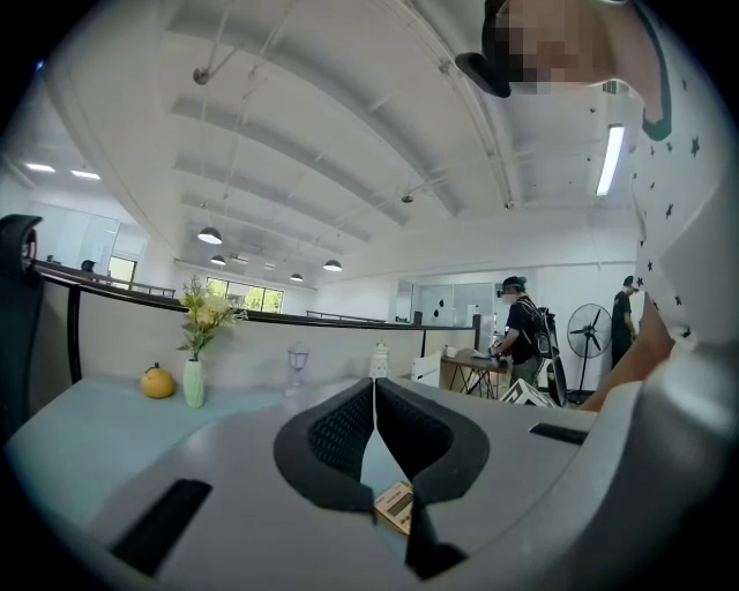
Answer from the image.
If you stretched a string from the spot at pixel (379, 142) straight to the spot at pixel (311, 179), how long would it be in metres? Going straight from the spot at pixel (379, 142) to the spot at pixel (311, 179) covers 1.74m.
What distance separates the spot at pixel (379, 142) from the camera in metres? The camera sees the spot at pixel (379, 142) at a depth of 2.05m.
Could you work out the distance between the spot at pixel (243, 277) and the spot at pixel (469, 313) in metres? distance from the spot at pixel (243, 277) to the spot at pixel (469, 313) is roughly 6.84m
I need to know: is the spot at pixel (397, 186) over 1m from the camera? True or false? true
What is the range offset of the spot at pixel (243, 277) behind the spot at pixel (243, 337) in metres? Depth-wise, the spot at pixel (243, 277) exceeds the spot at pixel (243, 337) by 4.23m.
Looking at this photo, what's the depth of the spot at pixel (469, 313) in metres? In camera coordinates, the spot at pixel (469, 313) has a depth of 4.50m.
